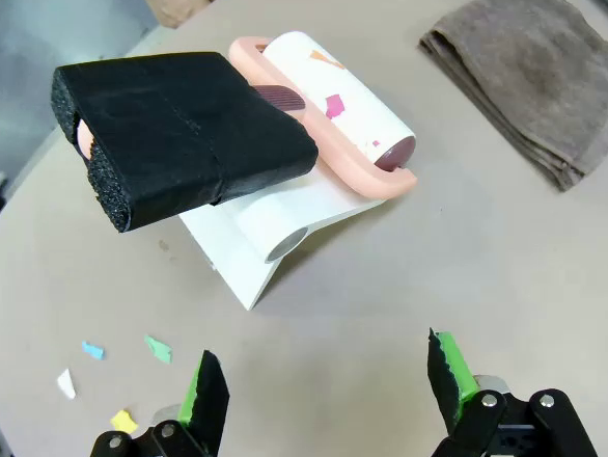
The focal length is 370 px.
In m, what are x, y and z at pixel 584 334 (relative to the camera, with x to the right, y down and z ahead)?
(0.196, 0.071, 0.203)

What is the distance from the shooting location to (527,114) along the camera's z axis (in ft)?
0.756

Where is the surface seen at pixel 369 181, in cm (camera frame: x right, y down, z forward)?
(3.1, -2.3, 17.5)

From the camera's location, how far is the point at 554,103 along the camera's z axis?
22.8 cm

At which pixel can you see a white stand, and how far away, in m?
(264, 237), 0.156 m

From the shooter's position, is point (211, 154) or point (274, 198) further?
point (274, 198)

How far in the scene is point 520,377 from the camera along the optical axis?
20.6 centimetres

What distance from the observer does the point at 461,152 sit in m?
0.240

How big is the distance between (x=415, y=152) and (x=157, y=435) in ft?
0.737

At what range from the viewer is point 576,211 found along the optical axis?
0.717 feet

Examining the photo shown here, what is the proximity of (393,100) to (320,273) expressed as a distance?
0.439 ft

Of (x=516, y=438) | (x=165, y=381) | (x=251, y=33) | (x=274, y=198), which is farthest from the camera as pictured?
(x=251, y=33)

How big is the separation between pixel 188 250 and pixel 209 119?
0.146m

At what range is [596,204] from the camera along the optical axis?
0.216 metres

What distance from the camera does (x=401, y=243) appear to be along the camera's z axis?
23.6 centimetres

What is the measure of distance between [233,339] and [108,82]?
0.180 m

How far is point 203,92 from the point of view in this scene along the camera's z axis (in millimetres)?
141

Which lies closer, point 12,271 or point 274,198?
point 274,198
